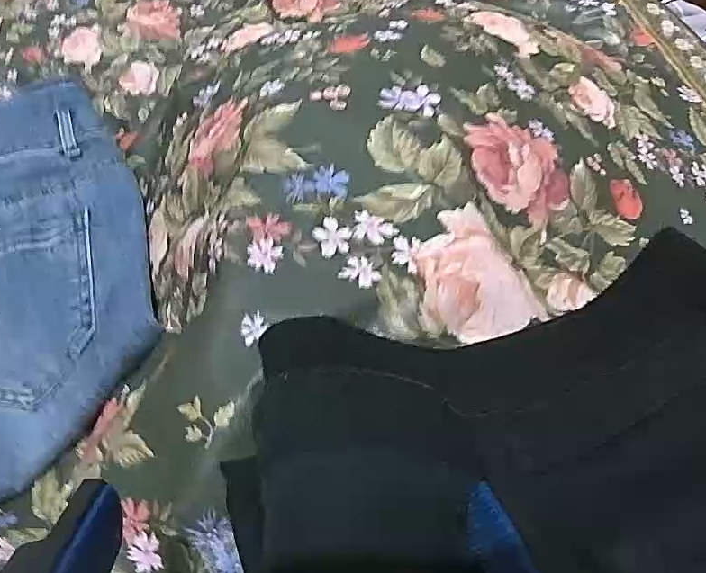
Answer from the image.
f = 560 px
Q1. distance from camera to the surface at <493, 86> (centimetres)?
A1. The depth is 27.1 cm.

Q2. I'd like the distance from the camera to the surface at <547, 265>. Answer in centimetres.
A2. It's about 22.5 cm away.

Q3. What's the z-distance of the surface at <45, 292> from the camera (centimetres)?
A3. It's 31.0 cm away.

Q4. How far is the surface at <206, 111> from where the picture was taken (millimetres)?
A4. Maybe 298 mm.

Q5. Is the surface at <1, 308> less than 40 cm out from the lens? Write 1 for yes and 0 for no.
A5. 1

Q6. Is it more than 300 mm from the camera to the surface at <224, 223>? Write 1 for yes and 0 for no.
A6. 0

